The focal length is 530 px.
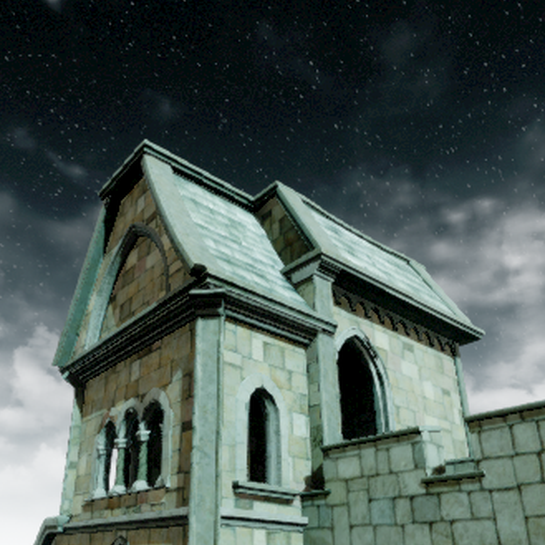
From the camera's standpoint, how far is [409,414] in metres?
13.3

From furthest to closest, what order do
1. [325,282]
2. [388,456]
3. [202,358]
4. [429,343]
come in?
1. [429,343]
2. [325,282]
3. [202,358]
4. [388,456]

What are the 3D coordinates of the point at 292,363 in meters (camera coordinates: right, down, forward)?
(0.39, 1.94, 11.08)

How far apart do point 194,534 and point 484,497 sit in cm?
431

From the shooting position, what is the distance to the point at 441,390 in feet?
48.8

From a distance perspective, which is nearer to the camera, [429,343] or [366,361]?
[366,361]

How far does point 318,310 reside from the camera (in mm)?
11806

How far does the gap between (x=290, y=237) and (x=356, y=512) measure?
6.99 metres

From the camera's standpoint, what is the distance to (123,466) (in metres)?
10.7

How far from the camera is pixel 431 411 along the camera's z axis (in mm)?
14093

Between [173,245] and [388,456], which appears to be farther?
[173,245]

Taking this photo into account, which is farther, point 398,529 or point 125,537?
point 125,537

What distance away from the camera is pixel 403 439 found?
8686 millimetres

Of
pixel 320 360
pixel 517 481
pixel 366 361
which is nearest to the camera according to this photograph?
pixel 517 481

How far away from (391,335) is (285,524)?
6471 mm

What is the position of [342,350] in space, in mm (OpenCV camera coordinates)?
(2368, 2802, 18813)

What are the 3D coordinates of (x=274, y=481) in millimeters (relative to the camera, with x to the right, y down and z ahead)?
(34, 3912, 9535)

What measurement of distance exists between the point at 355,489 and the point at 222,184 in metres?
8.57

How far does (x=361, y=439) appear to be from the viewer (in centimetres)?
919

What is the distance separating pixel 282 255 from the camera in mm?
13781

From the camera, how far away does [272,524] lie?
351 inches

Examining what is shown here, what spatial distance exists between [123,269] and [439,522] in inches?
374

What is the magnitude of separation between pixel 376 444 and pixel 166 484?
377 centimetres
